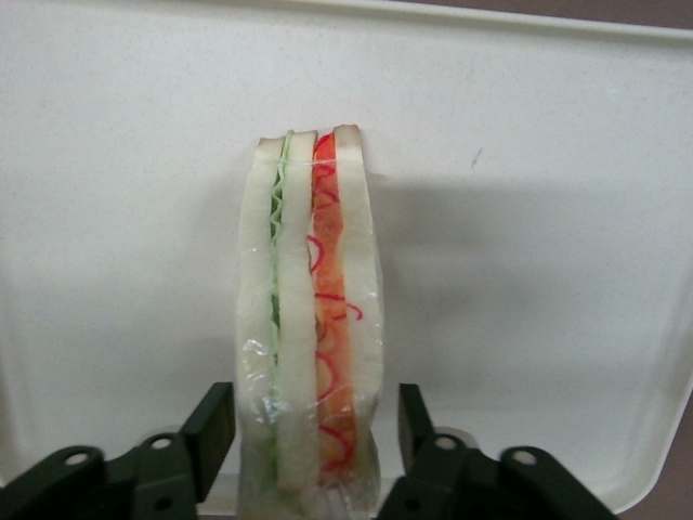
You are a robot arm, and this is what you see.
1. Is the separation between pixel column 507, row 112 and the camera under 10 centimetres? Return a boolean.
false
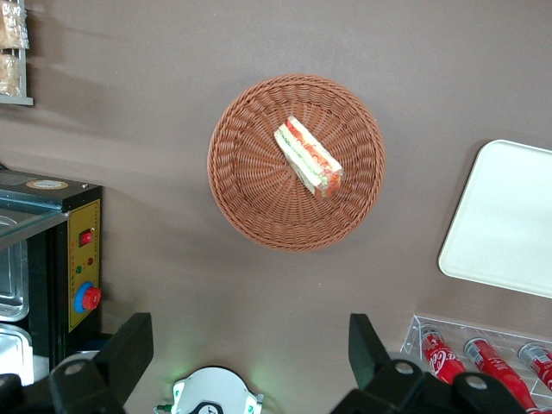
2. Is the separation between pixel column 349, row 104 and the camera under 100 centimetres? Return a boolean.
true
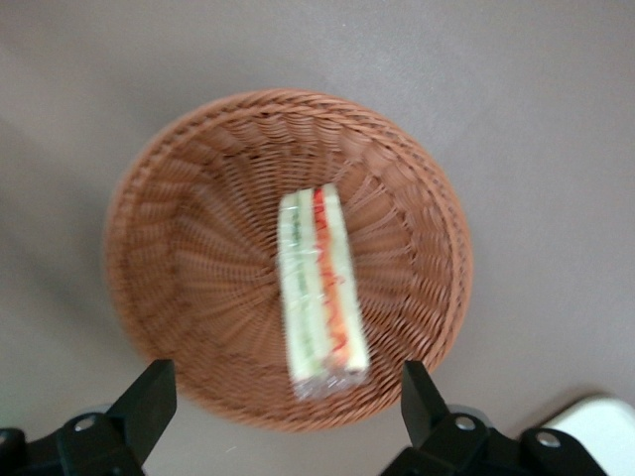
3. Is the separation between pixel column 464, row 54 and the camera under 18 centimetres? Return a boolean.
false
